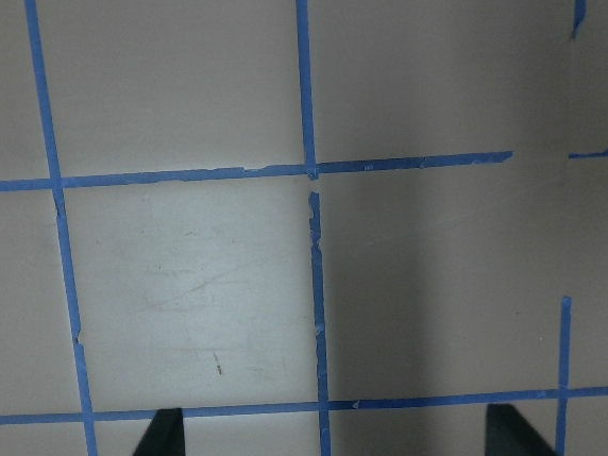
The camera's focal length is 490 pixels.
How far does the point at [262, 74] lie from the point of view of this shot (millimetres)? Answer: The depth is 449mm.
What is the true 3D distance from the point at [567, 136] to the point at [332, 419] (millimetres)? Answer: Approximately 355mm.
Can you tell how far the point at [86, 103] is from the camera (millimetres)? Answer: Its depth is about 451mm.
